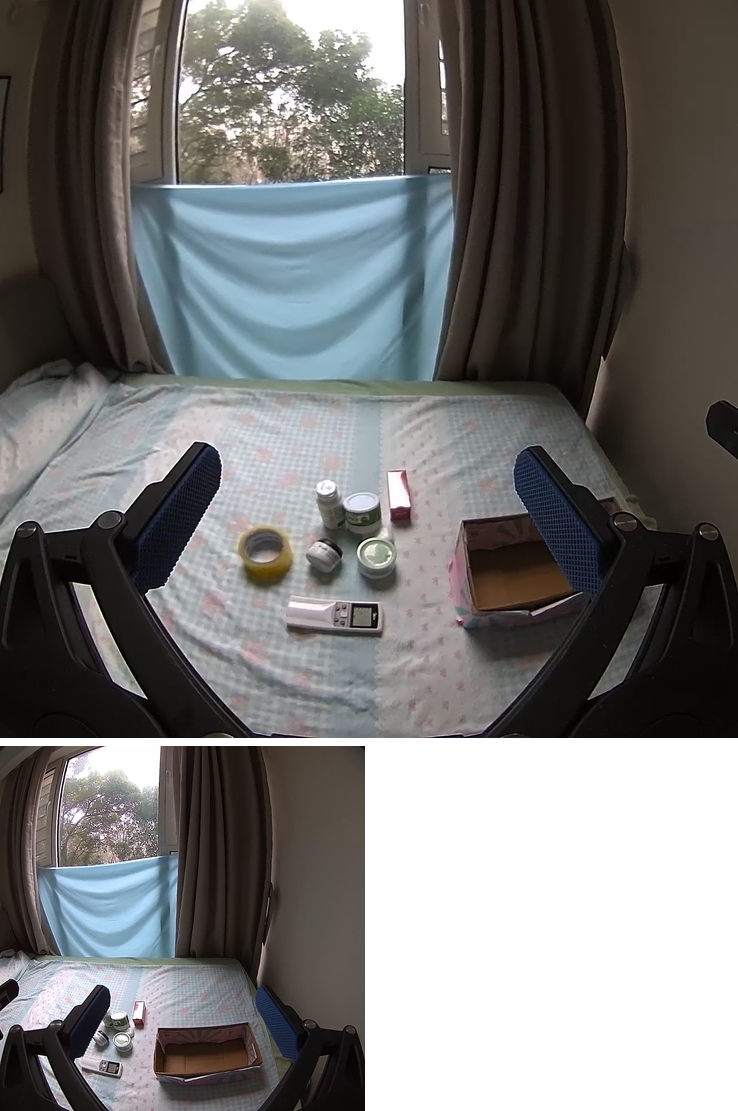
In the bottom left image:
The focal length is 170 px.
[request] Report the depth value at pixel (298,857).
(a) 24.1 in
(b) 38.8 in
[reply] (a)
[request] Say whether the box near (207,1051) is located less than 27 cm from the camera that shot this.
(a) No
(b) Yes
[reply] (a)
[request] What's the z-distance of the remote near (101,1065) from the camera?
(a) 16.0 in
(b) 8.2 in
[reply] (a)
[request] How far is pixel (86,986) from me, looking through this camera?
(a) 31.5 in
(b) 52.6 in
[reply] (a)
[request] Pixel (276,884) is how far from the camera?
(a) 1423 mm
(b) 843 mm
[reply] (b)
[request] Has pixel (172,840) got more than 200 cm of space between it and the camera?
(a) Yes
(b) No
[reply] (b)
